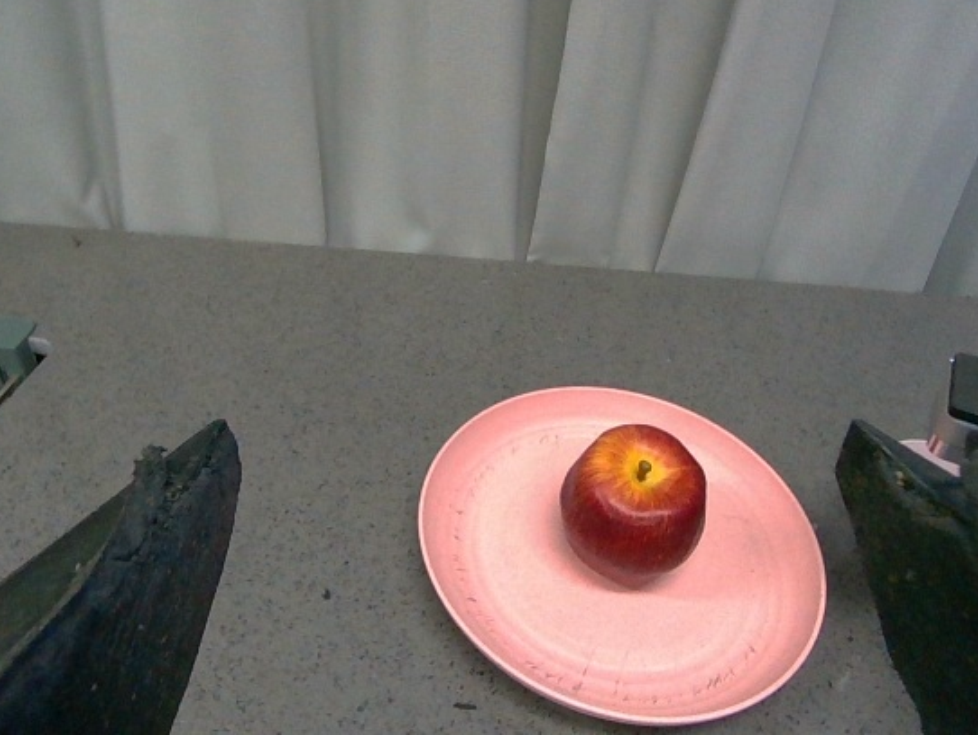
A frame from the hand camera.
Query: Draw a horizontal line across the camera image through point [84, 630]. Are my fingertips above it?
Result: Yes.
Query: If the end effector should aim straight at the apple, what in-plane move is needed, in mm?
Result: 76 millimeters right and 200 millimeters down, then it's aligned.
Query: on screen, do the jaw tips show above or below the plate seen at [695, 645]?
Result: In the image, the jaw tips are above the plate seen at [695, 645].
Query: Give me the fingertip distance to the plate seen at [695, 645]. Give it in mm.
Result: About 335 millimeters from the plate seen at [695, 645].
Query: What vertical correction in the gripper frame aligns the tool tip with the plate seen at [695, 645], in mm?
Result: The gripper's vertical error to the plate seen at [695, 645], expressed in its own frame, is 273 millimeters down.
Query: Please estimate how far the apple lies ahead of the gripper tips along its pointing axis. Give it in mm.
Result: 192 millimeters.
